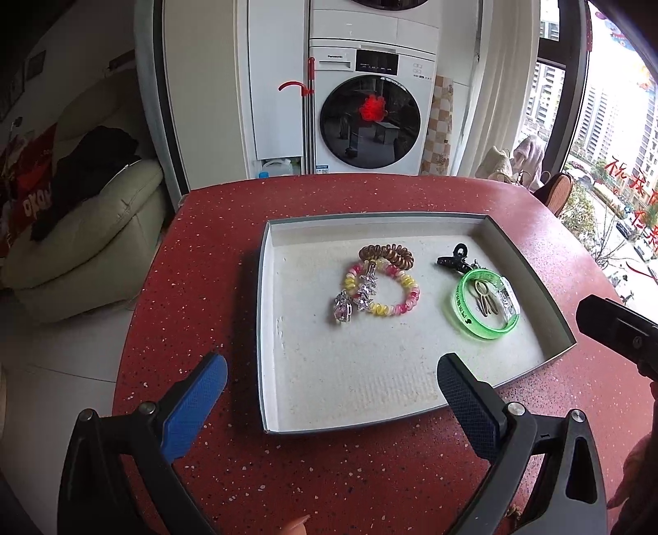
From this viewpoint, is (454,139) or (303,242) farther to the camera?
(454,139)

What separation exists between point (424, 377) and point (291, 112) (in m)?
1.191

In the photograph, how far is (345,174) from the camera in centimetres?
42.5

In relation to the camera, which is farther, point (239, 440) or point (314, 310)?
point (314, 310)

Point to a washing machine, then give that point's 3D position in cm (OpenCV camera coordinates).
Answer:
(369,119), at (17.8, -75.7, 100.8)

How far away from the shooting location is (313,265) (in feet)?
0.868

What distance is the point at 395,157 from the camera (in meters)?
1.171

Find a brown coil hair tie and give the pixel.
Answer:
(388, 254)

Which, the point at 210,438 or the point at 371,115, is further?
the point at 371,115

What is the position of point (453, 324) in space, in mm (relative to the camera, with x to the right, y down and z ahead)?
(114, 40, 215)

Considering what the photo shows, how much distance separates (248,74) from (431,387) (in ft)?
4.051

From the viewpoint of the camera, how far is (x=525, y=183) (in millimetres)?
717

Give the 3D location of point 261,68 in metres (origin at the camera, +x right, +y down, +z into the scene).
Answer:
(-0.303, -0.919, 0.779)

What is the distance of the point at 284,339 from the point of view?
0.207 m

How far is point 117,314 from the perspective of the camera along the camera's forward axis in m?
0.821

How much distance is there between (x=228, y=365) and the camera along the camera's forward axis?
192mm

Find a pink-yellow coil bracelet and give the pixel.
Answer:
(404, 303)

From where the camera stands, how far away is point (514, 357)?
0.190 meters

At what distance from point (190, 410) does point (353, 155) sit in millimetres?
1274

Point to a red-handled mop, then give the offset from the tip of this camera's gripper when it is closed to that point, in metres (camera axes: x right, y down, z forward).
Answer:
(309, 103), offset (-0.085, -0.701, 0.648)

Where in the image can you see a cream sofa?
[95,231]

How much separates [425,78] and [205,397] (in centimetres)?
135.4

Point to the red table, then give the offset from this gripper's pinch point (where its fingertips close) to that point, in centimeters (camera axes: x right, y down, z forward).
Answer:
(198, 255), offset (-16.5, -6.7, 15.1)
